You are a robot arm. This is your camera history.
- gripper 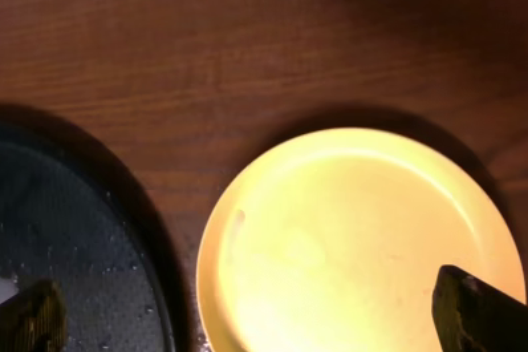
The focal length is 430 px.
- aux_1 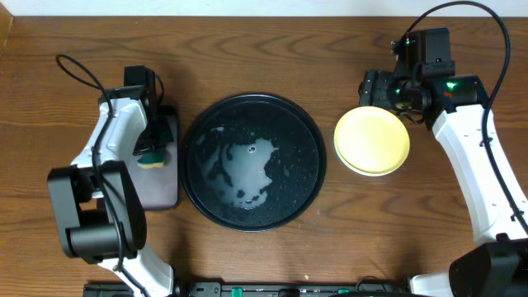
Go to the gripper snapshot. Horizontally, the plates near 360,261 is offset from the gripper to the right.
